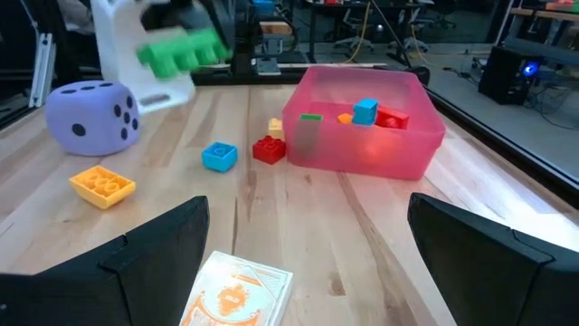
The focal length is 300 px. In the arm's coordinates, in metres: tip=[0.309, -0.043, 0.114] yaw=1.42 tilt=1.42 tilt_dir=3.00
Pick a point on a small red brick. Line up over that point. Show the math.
Small red brick: pixel (270, 148)
Spot straight below the gripper: below the picture
Error right in the picture: about -0.036 m
Error up in the picture: about 0.246 m
Picture right, in the arm's axes = (cos(yaw), sin(yaw)) = (cos(1.42), sin(1.42)) = (0.150, 0.989)
Picture up, in the arm's axes = (-sin(yaw), cos(yaw)) = (-0.989, 0.150)
Move = error right * picture right + error up * picture up = -0.036 * (0.150, 0.989) + 0.246 * (-0.989, 0.150) = (-0.249, 0.001) m
New position = tip + move = (0.309, -0.043) + (-0.249, 0.001) = (0.060, -0.042) m
Distance to move = sqrt((-0.249)^2 + 0.001^2) = 0.249 m
Already lined up (within 0.02 m)? 0.249 >= 0.02, so no
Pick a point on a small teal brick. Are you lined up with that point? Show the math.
Small teal brick: pixel (219, 156)
Spot straight below the gripper: below the picture
Error right in the picture: about -0.095 m
Error up in the picture: about 0.222 m
Picture right, in the arm's axes = (cos(yaw), sin(yaw)) = (cos(1.42), sin(1.42)) = (0.150, 0.989)
Picture up, in the arm's axes = (-sin(yaw), cos(yaw)) = (-0.989, 0.150)
Move = error right * picture right + error up * picture up = -0.095 * (0.150, 0.989) + 0.222 * (-0.989, 0.150) = (-0.234, -0.061) m
New position = tip + move = (0.309, -0.043) + (-0.234, -0.061) = (0.075, -0.104) m
Distance to move = sqrt((-0.234)^2 + (-0.061)^2) = 0.242 m
Lined up (within 0.02 m)? 0.242 >= 0.02, so no
